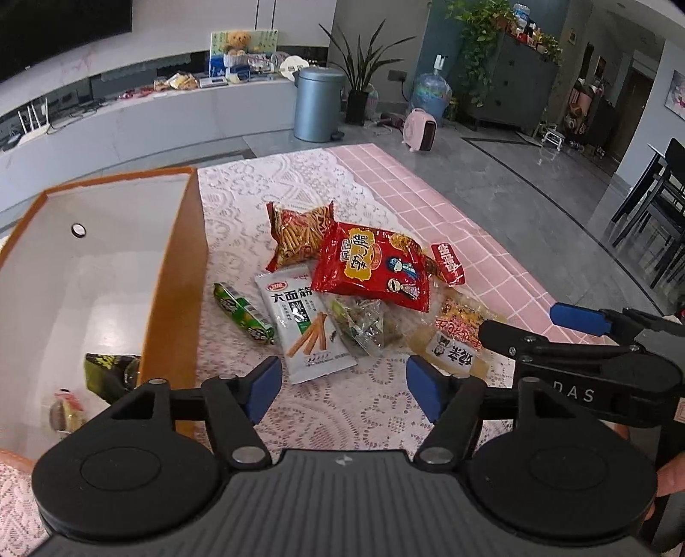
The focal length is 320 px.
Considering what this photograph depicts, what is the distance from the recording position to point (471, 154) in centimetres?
192.6

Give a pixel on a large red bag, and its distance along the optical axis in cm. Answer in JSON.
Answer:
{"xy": [373, 268], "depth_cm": 33.5}

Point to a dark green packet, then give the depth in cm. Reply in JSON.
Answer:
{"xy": [105, 369], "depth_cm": 19.6}

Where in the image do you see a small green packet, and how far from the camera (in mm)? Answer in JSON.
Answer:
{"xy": [244, 315], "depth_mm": 298}

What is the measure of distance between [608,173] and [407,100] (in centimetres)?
321.6

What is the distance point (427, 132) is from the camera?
163.4 cm

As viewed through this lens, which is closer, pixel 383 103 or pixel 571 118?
pixel 383 103

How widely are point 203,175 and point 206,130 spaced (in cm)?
124.1

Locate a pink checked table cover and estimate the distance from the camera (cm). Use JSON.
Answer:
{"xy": [433, 202], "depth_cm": 54.2}

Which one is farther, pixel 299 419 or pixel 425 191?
pixel 425 191

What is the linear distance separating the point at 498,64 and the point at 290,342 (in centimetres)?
286.6

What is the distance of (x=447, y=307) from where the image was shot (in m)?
0.358

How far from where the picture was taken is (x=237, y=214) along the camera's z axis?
1.434 ft

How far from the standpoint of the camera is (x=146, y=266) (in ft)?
1.117

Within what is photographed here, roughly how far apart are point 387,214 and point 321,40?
1821mm

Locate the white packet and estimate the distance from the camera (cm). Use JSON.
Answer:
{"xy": [306, 326], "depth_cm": 31.5}

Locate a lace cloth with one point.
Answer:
(364, 411)

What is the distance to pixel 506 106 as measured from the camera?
237.4cm

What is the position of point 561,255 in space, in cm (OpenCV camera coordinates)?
(106.2, -15.6, 130.1)

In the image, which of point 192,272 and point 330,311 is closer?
point 192,272

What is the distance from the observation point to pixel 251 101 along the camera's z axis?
4.757 feet

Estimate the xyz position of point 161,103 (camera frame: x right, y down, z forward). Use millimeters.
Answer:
(-898, -906, 1198)

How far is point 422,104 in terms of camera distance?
211.4cm
